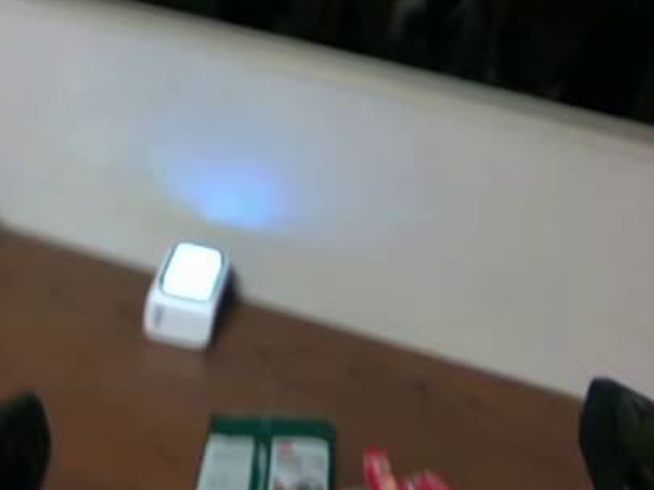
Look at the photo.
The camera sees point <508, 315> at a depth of 75 centimetres.
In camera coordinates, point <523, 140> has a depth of 64 centimetres.
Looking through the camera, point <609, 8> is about 62 centimetres away.
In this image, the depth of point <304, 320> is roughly 80 centimetres.
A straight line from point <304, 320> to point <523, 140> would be 40 centimetres long.
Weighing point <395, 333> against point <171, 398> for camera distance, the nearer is point <171, 398>.
